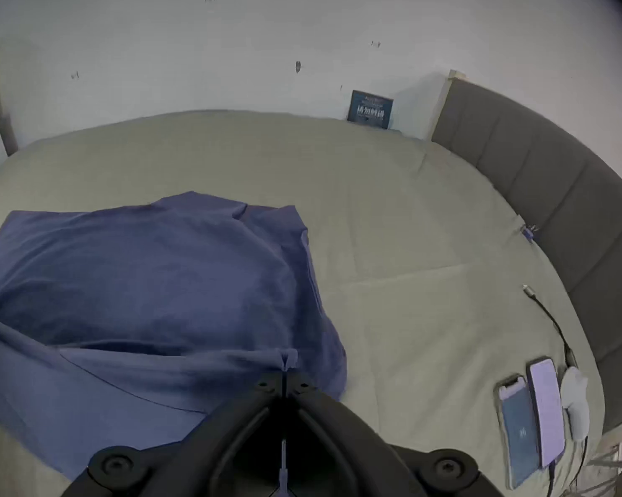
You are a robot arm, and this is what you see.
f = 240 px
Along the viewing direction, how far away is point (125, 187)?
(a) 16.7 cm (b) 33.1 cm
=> b
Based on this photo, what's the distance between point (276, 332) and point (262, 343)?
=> 1.6 cm.
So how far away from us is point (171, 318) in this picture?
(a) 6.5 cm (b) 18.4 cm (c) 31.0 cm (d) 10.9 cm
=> b
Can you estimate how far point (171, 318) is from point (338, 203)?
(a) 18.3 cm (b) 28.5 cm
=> b
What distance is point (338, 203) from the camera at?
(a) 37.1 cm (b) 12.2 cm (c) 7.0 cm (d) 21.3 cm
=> a
